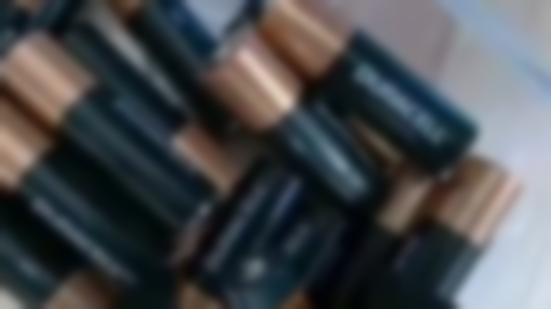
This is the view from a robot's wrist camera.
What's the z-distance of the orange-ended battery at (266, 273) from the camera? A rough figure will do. 101mm
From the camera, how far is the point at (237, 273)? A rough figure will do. 102mm
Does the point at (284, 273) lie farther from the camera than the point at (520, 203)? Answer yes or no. No
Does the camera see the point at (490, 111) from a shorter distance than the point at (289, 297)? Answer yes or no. No
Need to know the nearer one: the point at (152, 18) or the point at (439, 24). The point at (152, 18)
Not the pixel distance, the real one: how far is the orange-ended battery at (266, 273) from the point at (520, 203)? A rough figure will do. 81mm
